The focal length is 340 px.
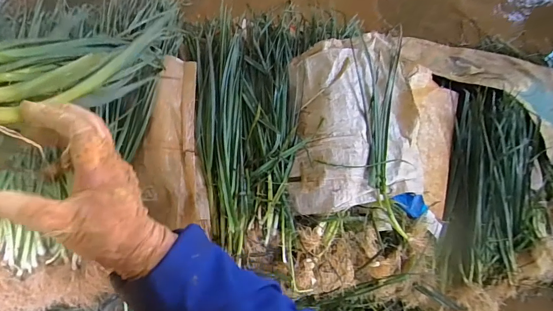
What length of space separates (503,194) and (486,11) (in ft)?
3.025

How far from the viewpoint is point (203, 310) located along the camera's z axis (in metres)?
0.309

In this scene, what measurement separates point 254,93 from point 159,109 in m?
0.257

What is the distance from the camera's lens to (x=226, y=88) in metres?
0.905

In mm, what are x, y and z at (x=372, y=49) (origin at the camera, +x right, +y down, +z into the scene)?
(265, -293, 938)

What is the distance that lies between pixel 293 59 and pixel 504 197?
70.7 centimetres

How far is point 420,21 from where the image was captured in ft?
5.008

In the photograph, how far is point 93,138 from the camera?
0.265 metres

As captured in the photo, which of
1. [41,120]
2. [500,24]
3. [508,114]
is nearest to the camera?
[41,120]

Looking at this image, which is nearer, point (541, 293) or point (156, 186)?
point (156, 186)

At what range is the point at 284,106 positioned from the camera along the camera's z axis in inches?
34.49

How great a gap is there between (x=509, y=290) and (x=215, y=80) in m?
1.145

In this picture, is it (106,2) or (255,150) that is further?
(106,2)

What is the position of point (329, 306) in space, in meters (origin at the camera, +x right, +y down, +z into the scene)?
(0.177, 0.507, 1.140)

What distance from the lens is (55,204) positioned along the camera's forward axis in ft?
0.791

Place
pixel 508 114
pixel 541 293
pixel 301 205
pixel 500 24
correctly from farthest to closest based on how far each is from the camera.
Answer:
1. pixel 500 24
2. pixel 541 293
3. pixel 508 114
4. pixel 301 205

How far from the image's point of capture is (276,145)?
814mm

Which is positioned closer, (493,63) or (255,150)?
(255,150)

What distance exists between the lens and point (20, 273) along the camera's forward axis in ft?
2.697

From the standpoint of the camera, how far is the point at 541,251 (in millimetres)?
976

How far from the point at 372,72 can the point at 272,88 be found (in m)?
0.271

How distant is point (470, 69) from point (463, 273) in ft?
2.237

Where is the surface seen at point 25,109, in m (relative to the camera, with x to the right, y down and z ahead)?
(-0.191, -0.035, 0.258)
